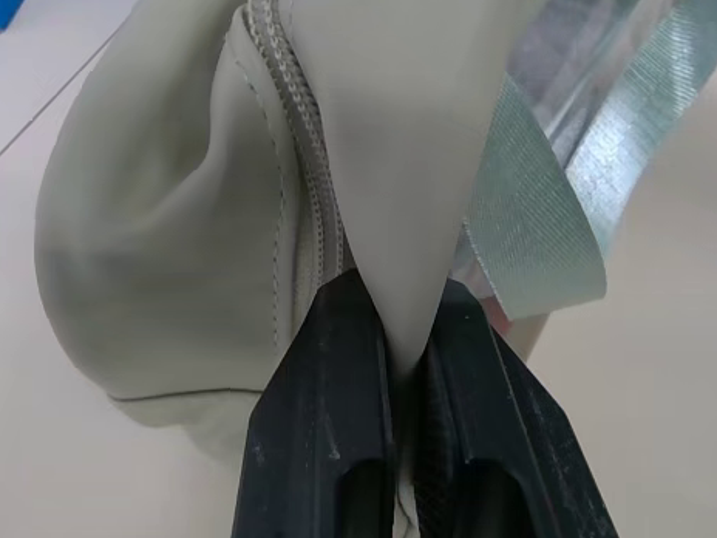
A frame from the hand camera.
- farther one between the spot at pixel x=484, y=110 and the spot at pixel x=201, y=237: The spot at pixel x=201, y=237
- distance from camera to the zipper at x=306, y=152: 9 centimetres
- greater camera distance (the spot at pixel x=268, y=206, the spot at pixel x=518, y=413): The spot at pixel x=268, y=206
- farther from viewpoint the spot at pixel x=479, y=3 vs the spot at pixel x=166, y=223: The spot at pixel x=166, y=223
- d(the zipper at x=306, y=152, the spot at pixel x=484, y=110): 3 centimetres
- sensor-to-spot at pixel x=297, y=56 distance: 8 centimetres
